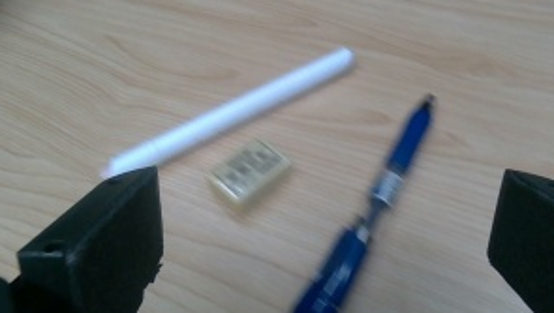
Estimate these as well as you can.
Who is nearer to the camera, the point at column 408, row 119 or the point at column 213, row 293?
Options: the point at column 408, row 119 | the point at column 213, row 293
the point at column 213, row 293
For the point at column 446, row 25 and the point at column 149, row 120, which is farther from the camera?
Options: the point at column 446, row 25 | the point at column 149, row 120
the point at column 446, row 25
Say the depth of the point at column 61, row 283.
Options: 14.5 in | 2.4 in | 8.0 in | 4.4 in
2.4 in
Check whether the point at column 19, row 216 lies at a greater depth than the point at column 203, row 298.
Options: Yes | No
Yes
